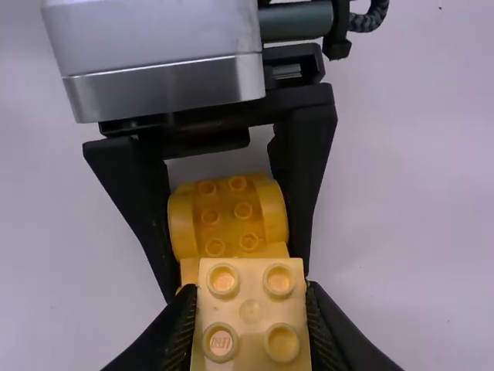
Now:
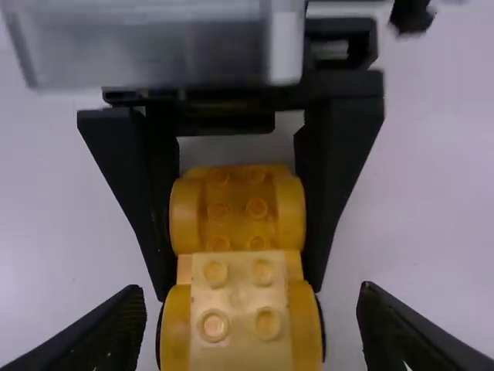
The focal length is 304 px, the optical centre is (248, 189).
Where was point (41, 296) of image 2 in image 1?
[20, 327]
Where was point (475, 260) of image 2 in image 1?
[414, 257]
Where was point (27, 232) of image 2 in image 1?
[4, 266]
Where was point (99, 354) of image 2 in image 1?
on the gripper
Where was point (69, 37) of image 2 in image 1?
moved
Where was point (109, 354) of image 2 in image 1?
on the gripper
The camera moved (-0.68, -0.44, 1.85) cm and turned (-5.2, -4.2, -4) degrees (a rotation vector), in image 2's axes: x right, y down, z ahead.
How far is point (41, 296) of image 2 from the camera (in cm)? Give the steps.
Match in image 1: (20, 327)
Lens distortion: small
Without the rotation = (20, 327) rotated by (5.2, 4.2, 4) degrees = (52, 275)
Disparity in y = 275 − 296 = -21 px
Pixels from centre = 275 − 189 = 86 px
Depth = (focal length × move down − pixels from centre × move ahead) / disparity = (304 × (-0.44) − 86 × 1.85) / (-21) = (-133.76 − 159.1) / (-21) = -292.86 / (-21) = 13.9 cm
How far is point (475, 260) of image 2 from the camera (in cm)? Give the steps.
Match in image 1: (414, 257)
Lens distortion: small
Without the rotation = (414, 257) rotated by (5.2, 4.2, 4) degrees = (436, 243)
Disparity in x = 436 − 475 = -39 px
Pixels from centre = 436 − 248 = 188 px
Depth = (focal length × move right − pixels from centre × move ahead) / disparity = (304 × (-0.68) − 188 × 1.85) / (-39) = (-206.72 − 347.8) / (-39) = -554.52 / (-39) = 14.2 cm
